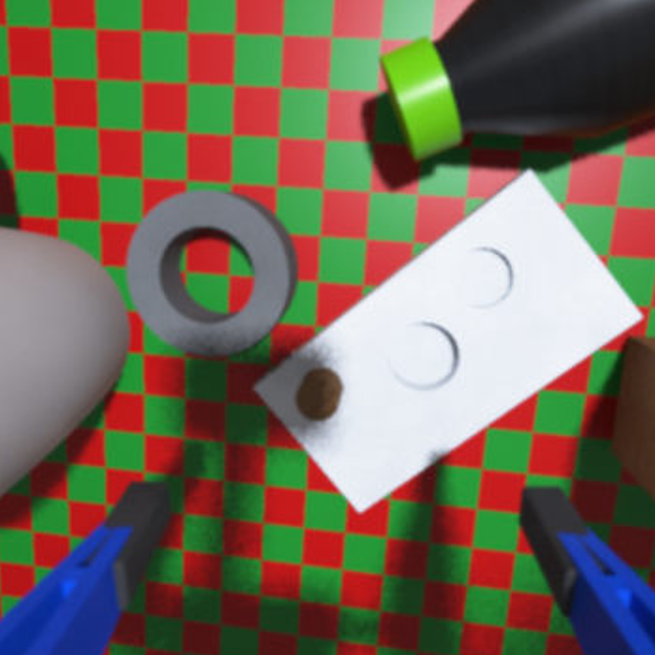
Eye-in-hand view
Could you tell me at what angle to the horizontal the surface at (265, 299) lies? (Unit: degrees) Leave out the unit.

0

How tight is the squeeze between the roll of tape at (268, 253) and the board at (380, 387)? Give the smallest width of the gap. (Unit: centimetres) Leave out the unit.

1

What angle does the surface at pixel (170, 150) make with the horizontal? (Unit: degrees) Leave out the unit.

0

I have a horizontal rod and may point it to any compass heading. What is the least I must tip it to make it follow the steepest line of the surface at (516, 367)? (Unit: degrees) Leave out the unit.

0

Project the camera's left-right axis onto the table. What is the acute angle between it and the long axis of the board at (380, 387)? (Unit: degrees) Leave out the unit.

40

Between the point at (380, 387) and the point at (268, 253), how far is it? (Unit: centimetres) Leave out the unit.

6

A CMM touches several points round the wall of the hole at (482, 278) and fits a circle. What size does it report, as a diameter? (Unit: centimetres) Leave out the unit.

2

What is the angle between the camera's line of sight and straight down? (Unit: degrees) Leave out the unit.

14

